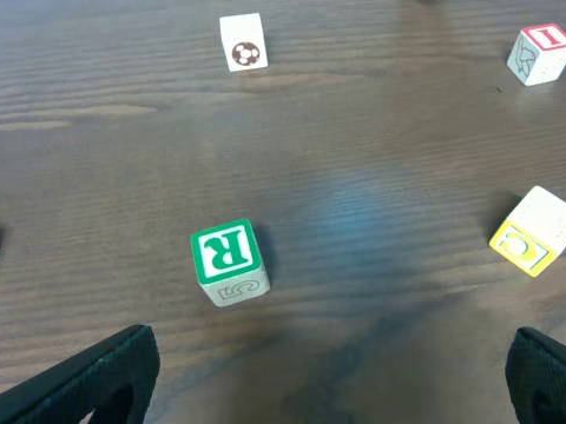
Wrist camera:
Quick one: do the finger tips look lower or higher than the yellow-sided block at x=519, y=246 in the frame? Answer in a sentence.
In the frame, the finger tips appear lower than the yellow-sided block at x=519, y=246.
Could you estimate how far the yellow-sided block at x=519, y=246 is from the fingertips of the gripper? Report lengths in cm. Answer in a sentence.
The yellow-sided block at x=519, y=246 sits 14.6 centimetres from the gripper's fingertips.
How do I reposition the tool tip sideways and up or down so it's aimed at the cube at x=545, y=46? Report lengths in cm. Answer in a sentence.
You point straight at the cube at x=545, y=46 after moving 15.4 centimetres right and 6.0 centimetres up.
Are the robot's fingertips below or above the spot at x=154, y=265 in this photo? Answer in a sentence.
In the photo, the robot's fingertips are below the spot at x=154, y=265.
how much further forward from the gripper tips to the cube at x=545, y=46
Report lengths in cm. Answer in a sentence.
The forward offset of the cube at x=545, y=46 from the gripper's fingertips along the gripper's pointing direction is 22.5 centimetres.
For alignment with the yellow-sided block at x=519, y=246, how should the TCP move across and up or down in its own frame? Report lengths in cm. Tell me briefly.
Go 10.0 centimetres right and 3.2 centimetres down.
